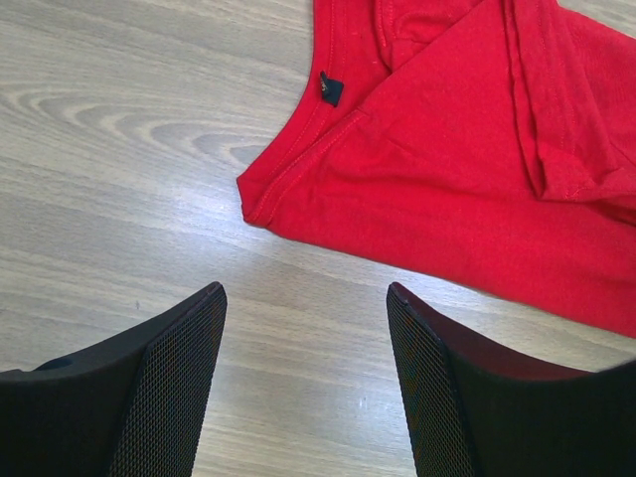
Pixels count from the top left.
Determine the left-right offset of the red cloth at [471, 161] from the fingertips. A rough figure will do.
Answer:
11 centimeters to the right to line up with the red cloth at [471, 161].
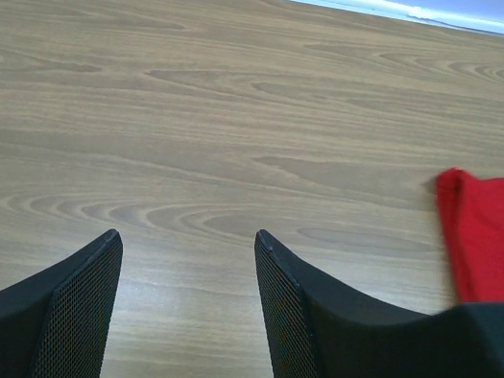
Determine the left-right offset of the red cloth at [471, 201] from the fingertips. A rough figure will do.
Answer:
30 centimeters to the right to line up with the red cloth at [471, 201].
